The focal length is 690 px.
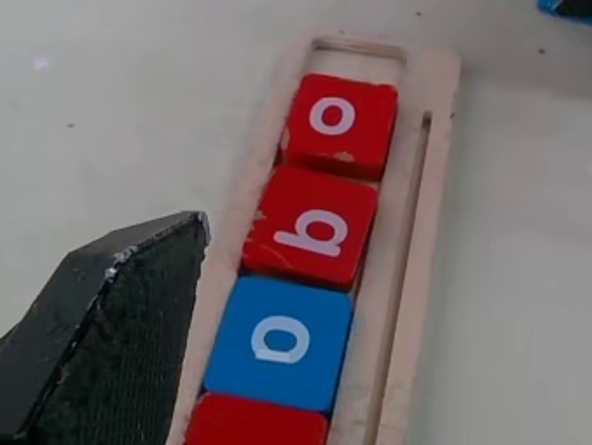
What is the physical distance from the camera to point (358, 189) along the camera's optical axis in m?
0.193

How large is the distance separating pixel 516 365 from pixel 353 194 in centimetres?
6.3

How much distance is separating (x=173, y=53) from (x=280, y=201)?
0.078m

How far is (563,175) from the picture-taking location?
0.665 ft

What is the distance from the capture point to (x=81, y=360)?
0.223 ft

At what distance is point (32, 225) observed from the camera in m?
0.205

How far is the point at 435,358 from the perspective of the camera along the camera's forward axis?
176 millimetres

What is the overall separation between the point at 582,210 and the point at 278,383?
0.334 feet

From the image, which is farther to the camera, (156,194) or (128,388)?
(156,194)

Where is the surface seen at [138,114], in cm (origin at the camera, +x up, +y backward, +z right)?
(3.5, -22.5, -4.9)

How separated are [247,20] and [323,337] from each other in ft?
0.415

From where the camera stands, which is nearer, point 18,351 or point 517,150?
point 18,351

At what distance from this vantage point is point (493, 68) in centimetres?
22.7

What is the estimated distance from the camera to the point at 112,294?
0.244 feet

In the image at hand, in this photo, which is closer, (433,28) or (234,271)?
(234,271)

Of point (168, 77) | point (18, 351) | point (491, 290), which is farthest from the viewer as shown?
point (168, 77)

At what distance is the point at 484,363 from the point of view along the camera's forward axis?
174 mm

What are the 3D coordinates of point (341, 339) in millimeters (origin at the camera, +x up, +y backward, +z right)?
(-29, -172, 11)

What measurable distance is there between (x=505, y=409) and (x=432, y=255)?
0.148 ft

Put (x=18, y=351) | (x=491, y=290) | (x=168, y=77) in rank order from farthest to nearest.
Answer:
(x=168, y=77) > (x=491, y=290) > (x=18, y=351)

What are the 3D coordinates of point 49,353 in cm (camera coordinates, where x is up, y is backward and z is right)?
(-1.2, -6.7, -2.2)

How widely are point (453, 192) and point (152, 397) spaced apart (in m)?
0.136

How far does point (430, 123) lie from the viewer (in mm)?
216
